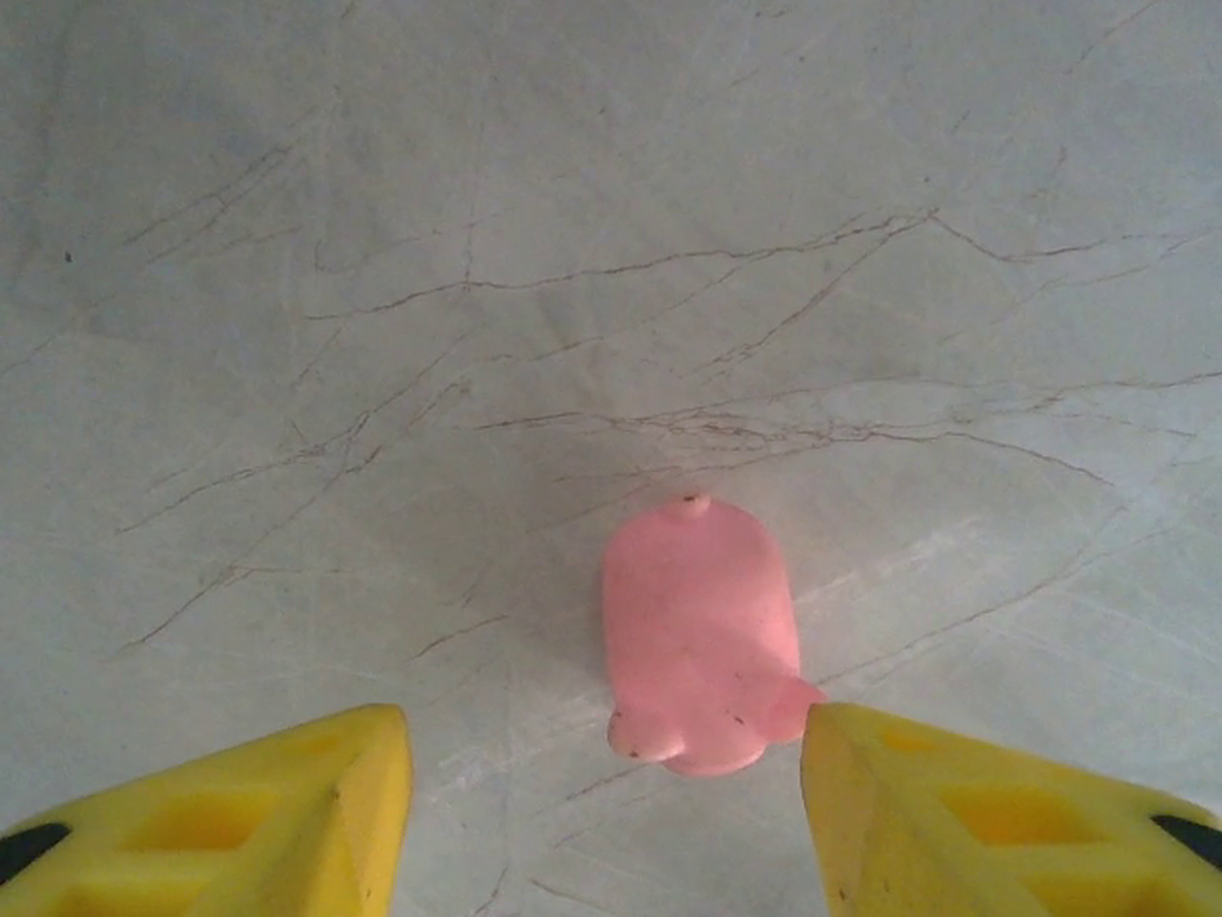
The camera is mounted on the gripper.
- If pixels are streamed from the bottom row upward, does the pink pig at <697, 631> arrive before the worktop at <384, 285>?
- yes
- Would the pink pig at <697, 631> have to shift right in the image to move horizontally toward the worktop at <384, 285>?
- no
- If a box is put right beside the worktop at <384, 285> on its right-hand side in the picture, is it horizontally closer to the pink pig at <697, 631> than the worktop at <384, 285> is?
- yes
